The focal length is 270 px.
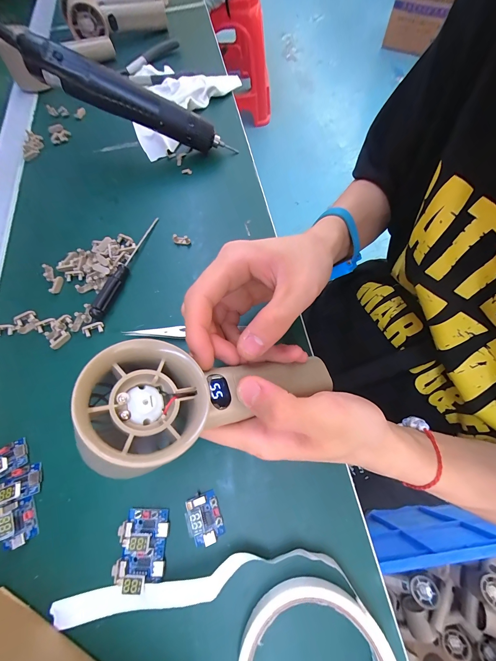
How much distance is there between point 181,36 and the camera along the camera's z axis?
1.467ft

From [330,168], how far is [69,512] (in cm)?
160.6

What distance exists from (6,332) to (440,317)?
15.97 inches

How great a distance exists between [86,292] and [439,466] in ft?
1.100

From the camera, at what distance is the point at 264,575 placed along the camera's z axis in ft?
0.604

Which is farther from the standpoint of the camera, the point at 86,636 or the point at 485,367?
the point at 485,367

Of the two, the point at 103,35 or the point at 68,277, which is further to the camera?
the point at 103,35

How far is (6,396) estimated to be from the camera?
0.768 ft

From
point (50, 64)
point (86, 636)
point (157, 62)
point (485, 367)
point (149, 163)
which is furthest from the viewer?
point (157, 62)

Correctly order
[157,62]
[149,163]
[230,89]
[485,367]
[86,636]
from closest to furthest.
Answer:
[86,636]
[485,367]
[149,163]
[230,89]
[157,62]

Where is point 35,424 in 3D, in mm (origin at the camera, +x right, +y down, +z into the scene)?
(-180, 80, 225)

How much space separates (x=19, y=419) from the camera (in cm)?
22.7

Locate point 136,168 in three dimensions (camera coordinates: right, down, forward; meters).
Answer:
(-0.146, -0.211, 0.347)

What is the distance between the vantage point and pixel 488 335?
230 mm

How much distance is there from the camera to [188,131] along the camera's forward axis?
0.312 m

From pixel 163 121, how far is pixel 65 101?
0.181m

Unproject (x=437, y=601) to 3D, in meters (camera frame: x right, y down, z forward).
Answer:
(0.428, 0.613, 0.602)

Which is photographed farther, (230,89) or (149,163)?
(230,89)

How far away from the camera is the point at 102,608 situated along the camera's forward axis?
176 millimetres

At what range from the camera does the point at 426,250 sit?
0.223m

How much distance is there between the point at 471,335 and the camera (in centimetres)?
23.7

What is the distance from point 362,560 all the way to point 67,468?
229mm

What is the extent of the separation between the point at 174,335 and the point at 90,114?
11.44 inches
